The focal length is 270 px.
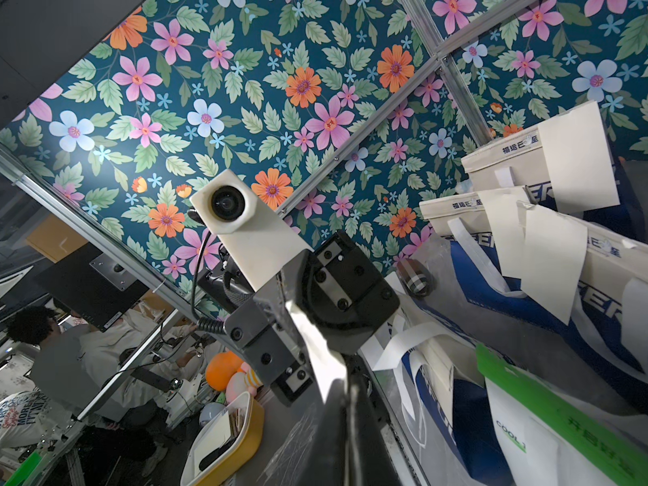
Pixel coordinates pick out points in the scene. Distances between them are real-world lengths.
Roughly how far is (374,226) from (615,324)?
0.680 metres

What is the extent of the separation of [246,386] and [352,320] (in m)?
0.975

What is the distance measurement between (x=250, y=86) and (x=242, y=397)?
872 mm

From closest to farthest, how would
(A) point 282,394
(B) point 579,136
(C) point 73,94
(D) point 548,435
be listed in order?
(A) point 282,394 < (D) point 548,435 < (B) point 579,136 < (C) point 73,94

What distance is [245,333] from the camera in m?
0.183

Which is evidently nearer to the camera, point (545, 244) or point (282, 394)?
point (282, 394)

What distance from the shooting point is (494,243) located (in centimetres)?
43.6

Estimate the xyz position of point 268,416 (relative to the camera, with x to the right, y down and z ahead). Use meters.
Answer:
(-0.167, 0.498, 0.859)

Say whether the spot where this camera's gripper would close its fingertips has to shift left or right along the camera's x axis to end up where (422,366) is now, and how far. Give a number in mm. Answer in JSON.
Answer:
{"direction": "right", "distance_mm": 119}

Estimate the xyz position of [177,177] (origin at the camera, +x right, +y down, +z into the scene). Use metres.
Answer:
(-0.403, -0.172, 0.777)

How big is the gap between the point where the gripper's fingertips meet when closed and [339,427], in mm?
22

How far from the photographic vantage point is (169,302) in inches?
33.17

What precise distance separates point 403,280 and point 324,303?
0.637m

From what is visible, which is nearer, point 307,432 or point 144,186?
point 307,432

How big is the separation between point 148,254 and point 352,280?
0.822 m

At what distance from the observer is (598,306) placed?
0.275 meters

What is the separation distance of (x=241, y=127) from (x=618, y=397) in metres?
0.898

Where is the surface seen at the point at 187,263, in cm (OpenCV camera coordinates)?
(-40.8, 5.5, 84.9)

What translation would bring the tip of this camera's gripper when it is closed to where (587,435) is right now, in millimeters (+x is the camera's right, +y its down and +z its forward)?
(169, 72, 77)

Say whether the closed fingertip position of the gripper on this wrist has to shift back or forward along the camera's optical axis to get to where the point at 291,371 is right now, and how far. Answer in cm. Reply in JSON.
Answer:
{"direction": "forward", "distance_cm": 7.6}

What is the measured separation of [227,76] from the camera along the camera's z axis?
0.726 metres

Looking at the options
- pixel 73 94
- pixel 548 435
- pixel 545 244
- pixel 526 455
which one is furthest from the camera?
pixel 73 94

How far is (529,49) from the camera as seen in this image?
586 mm

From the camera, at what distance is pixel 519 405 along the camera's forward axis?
22.6 cm

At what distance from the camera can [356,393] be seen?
0.085 metres

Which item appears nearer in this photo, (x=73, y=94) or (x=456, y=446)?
(x=456, y=446)

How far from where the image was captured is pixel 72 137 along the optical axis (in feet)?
2.347
